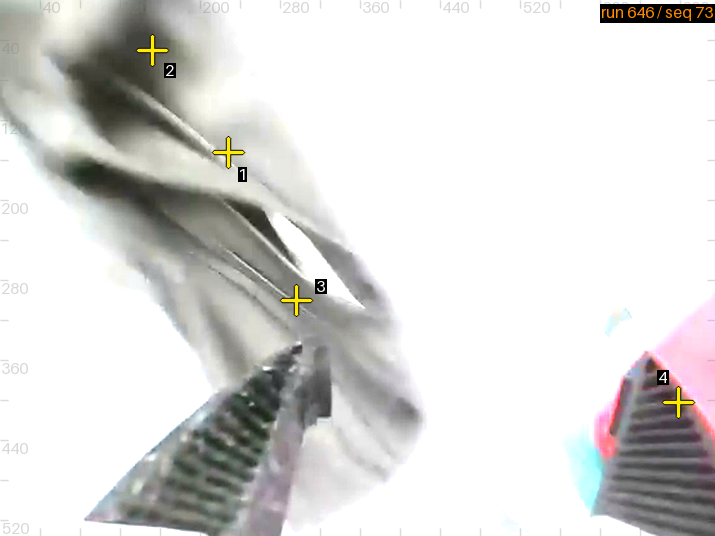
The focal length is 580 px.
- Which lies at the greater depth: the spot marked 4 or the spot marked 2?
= spot marked 2
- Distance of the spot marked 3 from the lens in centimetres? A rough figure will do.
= 24
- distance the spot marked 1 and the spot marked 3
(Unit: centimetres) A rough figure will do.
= 7
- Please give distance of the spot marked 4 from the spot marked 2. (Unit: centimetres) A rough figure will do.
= 22
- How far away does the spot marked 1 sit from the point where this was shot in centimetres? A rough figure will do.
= 24
